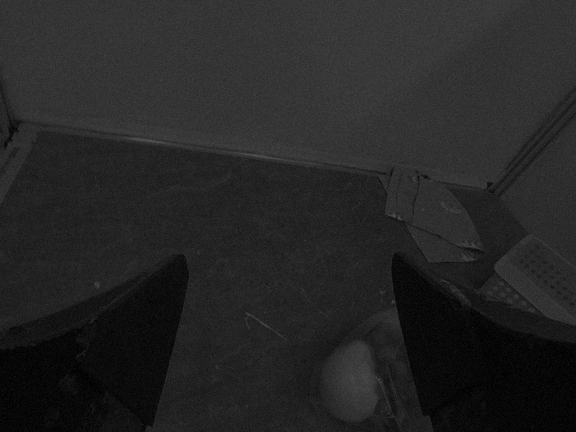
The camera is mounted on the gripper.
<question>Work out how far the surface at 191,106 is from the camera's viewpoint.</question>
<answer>27.6 inches</answer>
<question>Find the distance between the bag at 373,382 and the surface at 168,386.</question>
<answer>9.2 inches</answer>
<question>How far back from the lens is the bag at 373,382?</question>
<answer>14.8 inches</answer>
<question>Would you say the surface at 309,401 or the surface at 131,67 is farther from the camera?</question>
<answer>The surface at 131,67</answer>
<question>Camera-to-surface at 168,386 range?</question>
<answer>15.8 inches</answer>
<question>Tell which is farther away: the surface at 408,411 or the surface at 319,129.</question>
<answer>The surface at 319,129</answer>
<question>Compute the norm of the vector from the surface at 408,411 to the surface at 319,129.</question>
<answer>23.3 inches</answer>
